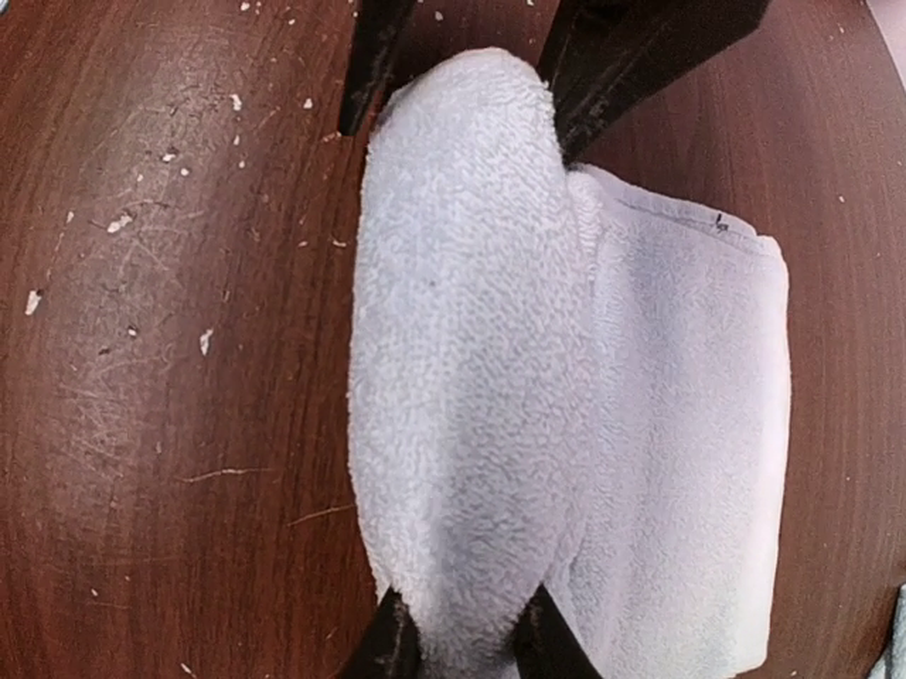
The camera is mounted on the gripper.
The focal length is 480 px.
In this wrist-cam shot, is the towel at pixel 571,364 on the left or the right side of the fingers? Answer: right
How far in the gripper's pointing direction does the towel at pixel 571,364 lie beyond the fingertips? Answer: about 1.2 centimetres
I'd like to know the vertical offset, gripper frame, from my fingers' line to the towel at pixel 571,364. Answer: 4.9 centimetres up
